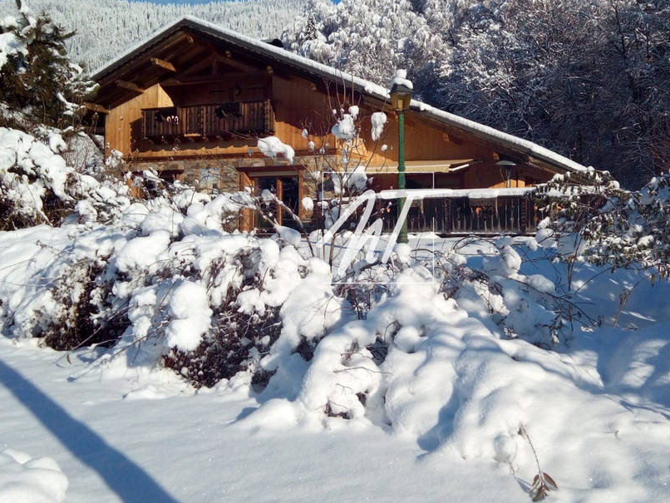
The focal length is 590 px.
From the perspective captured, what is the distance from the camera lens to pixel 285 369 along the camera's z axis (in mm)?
4213

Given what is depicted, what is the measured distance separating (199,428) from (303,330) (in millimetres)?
978

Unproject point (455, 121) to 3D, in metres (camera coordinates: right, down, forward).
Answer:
(2.60, -2.79, 12.51)

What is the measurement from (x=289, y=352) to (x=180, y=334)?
86 cm

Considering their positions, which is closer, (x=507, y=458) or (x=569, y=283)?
(x=507, y=458)

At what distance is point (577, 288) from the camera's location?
559cm

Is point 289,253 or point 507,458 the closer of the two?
point 507,458

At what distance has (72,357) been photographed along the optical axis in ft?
18.3

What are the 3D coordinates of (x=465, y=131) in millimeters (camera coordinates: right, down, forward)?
(2815, -2573, 12492)

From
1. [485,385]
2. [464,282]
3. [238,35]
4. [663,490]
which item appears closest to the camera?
[663,490]

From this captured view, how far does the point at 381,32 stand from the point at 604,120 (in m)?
15.3

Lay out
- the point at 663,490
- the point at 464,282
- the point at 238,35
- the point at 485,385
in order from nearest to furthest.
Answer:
the point at 663,490 → the point at 485,385 → the point at 464,282 → the point at 238,35

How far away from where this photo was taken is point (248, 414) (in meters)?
3.90

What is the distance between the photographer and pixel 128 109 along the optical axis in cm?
1754

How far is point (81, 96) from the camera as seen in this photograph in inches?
536

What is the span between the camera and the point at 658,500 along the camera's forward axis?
247 centimetres

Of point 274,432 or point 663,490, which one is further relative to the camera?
point 274,432

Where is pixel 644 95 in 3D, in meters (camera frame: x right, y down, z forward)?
(11.29, -5.70, 20.69)

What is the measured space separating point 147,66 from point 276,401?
1458cm

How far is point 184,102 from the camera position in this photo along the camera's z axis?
17.3 m

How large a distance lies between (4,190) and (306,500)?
855 cm

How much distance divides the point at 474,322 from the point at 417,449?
3.73 feet

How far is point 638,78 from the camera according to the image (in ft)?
65.9
